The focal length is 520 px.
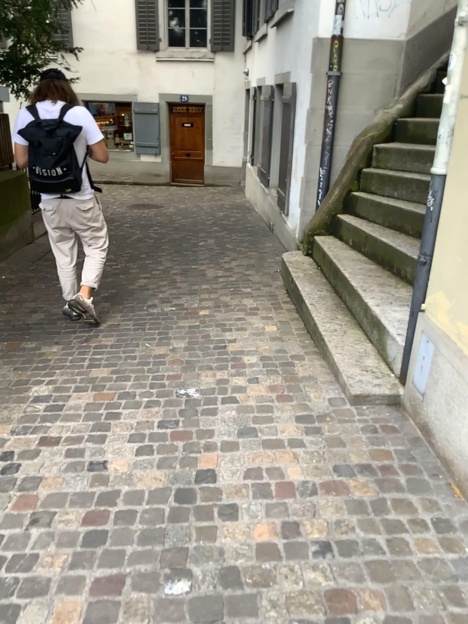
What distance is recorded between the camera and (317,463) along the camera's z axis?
7.29 ft

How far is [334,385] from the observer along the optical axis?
9.45 ft

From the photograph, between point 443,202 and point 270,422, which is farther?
point 270,422

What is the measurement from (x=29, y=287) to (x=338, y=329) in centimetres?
300

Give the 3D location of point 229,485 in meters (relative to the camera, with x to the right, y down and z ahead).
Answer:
(-0.02, 0.73, 2.10)

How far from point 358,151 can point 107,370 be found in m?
3.09

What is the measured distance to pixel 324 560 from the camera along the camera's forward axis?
1712 millimetres

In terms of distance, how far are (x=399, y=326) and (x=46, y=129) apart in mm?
2510

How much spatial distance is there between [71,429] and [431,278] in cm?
187

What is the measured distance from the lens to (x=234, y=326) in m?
3.76

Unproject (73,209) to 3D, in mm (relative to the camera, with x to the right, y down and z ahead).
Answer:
(-1125, -672, 3633)

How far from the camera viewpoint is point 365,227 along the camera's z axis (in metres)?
4.40

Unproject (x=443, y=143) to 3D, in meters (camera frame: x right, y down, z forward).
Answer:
(0.92, -0.70, 2.25)

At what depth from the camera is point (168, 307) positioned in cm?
420

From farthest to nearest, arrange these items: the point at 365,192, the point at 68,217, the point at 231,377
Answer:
the point at 365,192
the point at 68,217
the point at 231,377

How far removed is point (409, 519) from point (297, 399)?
0.95 m

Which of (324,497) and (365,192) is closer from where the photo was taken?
(324,497)

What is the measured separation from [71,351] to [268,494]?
74.3 inches

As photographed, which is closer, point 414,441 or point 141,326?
point 414,441

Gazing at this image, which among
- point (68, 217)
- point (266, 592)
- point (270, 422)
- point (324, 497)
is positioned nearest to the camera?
point (266, 592)

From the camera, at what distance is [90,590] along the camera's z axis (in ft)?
5.34

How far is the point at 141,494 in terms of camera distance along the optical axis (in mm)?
2061

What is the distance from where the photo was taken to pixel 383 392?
105 inches
